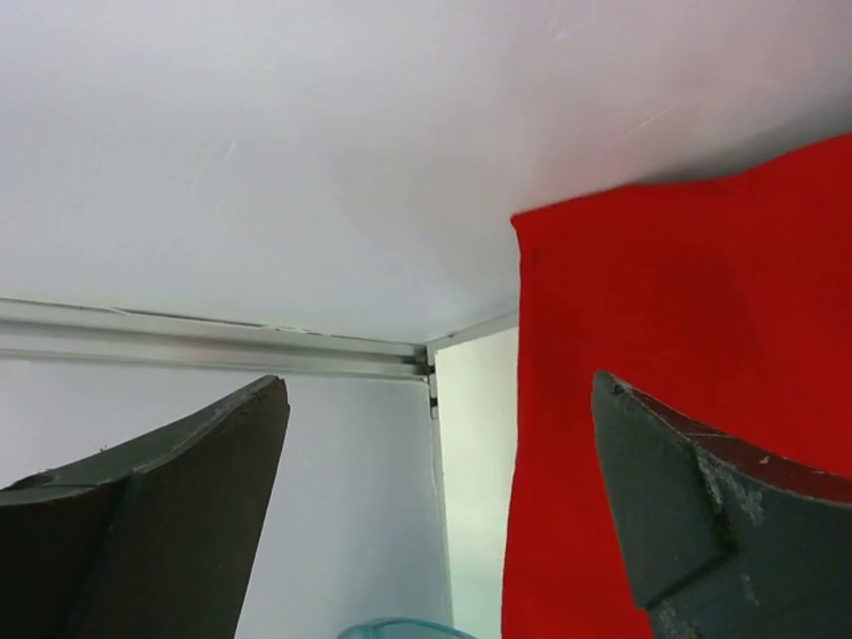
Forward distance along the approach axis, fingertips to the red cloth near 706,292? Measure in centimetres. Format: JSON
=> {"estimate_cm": 6.2}
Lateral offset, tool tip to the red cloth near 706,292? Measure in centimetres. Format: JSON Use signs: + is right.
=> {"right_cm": 10.8}
